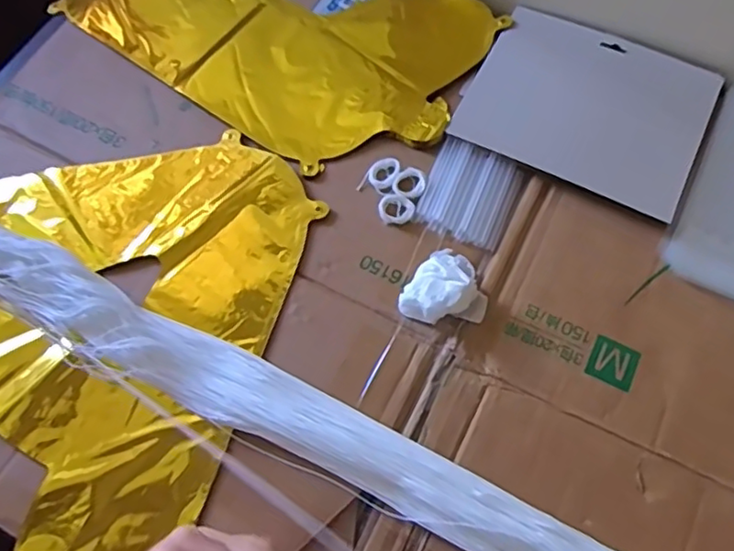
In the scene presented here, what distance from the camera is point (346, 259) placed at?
0.493 m

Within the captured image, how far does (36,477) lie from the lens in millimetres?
452

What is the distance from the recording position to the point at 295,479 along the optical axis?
16.90 inches

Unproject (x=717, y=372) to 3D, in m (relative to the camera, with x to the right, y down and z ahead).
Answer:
(0.257, 0.071, 0.446)

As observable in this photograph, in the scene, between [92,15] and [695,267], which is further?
[92,15]

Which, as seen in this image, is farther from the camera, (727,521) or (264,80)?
(264,80)

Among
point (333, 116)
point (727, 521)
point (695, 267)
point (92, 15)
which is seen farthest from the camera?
point (92, 15)

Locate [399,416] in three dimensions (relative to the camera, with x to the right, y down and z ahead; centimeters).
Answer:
(2.3, 10.1, 44.1)

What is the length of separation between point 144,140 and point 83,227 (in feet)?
0.317

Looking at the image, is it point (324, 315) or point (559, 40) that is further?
point (559, 40)

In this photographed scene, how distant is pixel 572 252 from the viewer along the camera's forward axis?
488 millimetres

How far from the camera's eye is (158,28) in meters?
0.608

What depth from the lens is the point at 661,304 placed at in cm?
46.8

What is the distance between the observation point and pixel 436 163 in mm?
520

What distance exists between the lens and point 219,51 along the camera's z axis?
58.0cm

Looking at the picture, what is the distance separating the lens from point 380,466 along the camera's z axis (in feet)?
1.345

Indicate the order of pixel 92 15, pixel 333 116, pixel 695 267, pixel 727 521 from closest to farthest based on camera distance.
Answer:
pixel 727 521
pixel 695 267
pixel 333 116
pixel 92 15

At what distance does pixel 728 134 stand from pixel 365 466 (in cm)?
41.2

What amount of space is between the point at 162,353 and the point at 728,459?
401 mm

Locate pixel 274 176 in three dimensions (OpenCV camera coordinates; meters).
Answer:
(-0.077, -0.082, 0.516)

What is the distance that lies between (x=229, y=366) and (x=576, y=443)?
250 mm

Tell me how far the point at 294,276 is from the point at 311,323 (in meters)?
0.040

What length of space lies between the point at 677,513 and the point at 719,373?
0.355 ft
